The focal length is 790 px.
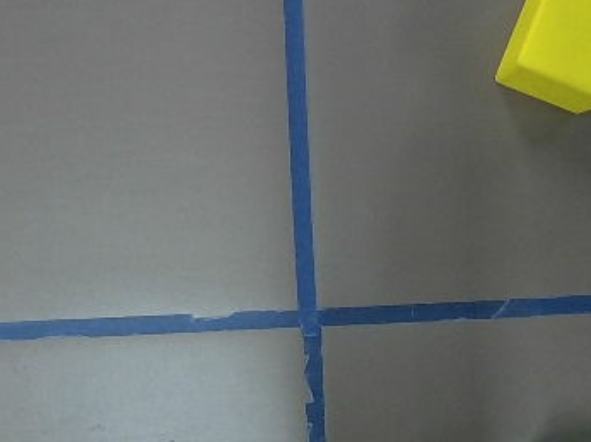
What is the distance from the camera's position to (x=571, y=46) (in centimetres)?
36.7

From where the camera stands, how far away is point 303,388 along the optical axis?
16.70 inches

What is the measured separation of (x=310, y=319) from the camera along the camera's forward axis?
0.423 metres

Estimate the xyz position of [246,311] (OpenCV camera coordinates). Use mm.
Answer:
(-26, 49, 424)

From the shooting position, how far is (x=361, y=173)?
421 millimetres

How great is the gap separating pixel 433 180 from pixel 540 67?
8.2cm

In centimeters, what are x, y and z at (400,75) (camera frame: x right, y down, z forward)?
(5.5, -7.5, 42.0)

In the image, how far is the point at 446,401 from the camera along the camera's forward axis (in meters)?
0.423

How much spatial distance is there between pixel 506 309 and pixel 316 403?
4.51 inches

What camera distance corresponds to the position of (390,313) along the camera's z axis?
1.386 ft

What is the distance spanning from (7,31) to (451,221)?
0.252 meters

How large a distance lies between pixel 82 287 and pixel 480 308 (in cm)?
21.4

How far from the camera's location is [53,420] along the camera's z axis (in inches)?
16.81

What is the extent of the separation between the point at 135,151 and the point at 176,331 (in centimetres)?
9.8

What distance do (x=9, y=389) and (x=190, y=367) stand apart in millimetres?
99

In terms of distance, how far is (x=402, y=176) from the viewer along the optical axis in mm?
421

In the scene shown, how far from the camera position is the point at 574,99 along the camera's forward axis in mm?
385

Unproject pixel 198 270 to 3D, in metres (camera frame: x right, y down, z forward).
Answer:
(-0.052, 0.027, 0.424)
